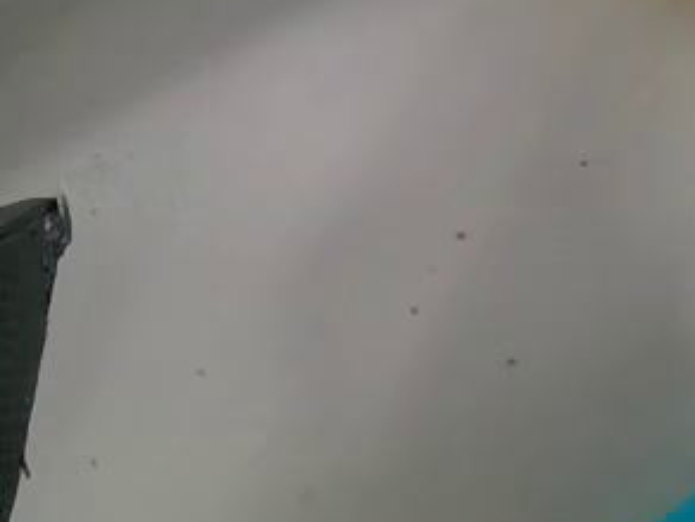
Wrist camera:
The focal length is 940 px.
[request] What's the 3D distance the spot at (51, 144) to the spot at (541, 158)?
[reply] 15.7 centimeters
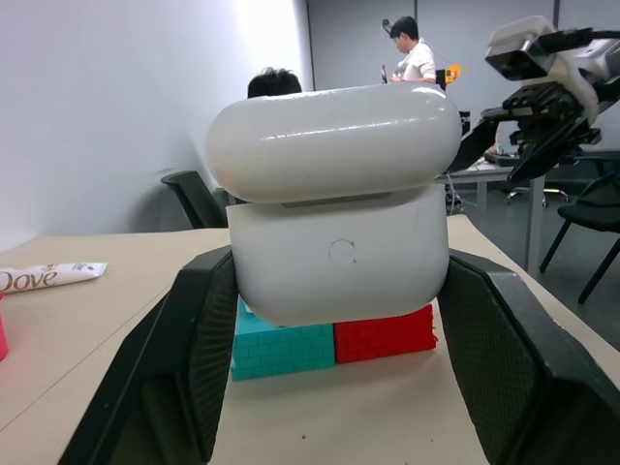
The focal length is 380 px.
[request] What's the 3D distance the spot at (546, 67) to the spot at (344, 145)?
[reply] 29.0 centimeters
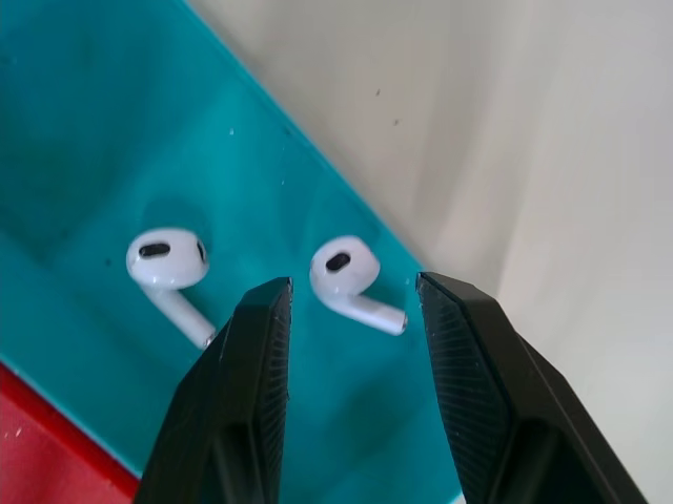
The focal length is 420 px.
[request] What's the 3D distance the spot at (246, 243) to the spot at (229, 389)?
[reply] 6.6 centimeters
